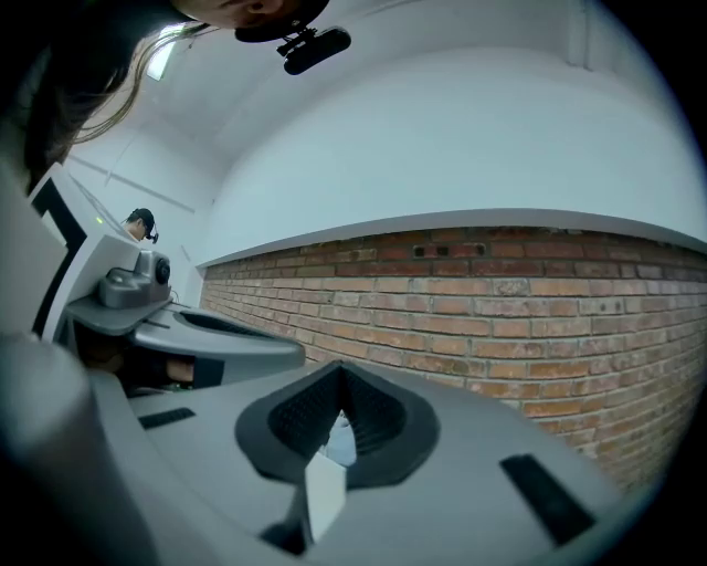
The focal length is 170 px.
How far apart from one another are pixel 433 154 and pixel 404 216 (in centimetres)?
24.7

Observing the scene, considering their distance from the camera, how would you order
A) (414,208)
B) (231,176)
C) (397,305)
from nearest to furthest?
(414,208), (397,305), (231,176)

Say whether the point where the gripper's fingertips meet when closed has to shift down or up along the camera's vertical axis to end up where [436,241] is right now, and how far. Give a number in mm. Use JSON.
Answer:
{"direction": "up", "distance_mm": 186}

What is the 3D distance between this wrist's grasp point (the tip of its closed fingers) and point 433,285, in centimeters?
45.9

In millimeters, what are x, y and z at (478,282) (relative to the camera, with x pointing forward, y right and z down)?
(408, 380, -1)

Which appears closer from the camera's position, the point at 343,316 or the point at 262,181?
the point at 343,316

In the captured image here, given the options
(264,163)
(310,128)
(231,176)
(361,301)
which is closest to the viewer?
(361,301)

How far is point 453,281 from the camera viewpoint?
447mm

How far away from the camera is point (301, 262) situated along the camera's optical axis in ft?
2.581

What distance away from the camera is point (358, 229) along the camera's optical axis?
0.534 metres

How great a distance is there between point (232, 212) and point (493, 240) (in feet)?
5.288

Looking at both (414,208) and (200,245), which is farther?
(200,245)

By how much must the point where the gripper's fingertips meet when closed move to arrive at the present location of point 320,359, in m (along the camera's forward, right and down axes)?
(0.507, -0.094, 0.248)

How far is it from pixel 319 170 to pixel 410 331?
0.744 m

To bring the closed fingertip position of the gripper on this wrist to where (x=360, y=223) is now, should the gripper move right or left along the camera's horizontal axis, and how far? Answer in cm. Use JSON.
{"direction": "right", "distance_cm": 4.9}

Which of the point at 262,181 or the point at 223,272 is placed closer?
the point at 262,181

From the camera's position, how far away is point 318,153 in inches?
27.74

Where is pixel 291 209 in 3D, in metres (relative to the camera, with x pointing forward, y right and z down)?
(0.692, -0.250, -0.328)

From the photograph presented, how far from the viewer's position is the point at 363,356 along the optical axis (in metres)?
0.534

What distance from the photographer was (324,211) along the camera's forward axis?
22.83 inches

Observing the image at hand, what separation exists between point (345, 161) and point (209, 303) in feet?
5.639

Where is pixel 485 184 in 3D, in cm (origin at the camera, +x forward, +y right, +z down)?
(32.3, 36.1, -25.7)

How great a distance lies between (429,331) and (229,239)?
4.302 ft

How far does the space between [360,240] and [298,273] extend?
0.338 m

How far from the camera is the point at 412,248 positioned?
0.530 metres

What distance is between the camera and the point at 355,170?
551 mm

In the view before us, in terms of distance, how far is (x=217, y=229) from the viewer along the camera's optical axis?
128.9cm
